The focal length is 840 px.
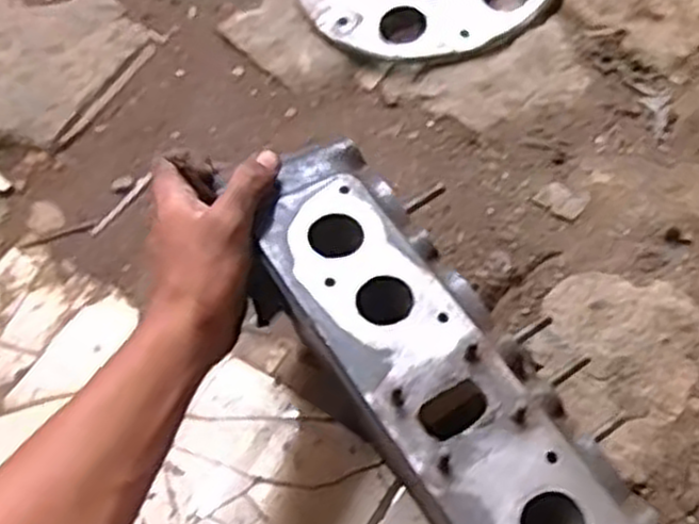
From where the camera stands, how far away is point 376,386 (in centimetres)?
45.7

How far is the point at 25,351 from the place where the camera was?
737 millimetres

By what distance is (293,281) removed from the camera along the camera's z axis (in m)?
0.496

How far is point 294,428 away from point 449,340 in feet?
0.710

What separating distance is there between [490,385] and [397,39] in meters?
0.417

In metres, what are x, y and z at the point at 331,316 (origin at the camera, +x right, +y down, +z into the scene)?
(-0.007, 0.031, 0.482)

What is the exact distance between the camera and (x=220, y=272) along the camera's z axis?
48.8 cm

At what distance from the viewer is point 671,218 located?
641 millimetres

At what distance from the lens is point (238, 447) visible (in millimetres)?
653

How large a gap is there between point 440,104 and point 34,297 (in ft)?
1.254

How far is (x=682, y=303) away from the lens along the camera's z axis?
1.950 feet

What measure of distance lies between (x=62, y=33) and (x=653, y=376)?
0.642m

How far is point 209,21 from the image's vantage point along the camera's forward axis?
2.797 feet

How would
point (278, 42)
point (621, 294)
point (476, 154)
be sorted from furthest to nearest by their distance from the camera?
1. point (278, 42)
2. point (476, 154)
3. point (621, 294)

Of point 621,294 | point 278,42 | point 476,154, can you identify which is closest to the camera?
point 621,294

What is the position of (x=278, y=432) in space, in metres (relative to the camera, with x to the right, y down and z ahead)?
(-0.050, 0.129, 0.650)

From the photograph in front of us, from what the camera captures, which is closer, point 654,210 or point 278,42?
point 654,210

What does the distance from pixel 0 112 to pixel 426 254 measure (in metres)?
0.493

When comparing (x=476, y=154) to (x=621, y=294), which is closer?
(x=621, y=294)

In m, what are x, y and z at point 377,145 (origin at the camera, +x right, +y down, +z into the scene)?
(0.029, -0.103, 0.751)

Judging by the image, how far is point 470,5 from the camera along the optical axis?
2.523 feet

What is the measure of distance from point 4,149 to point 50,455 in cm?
46.6
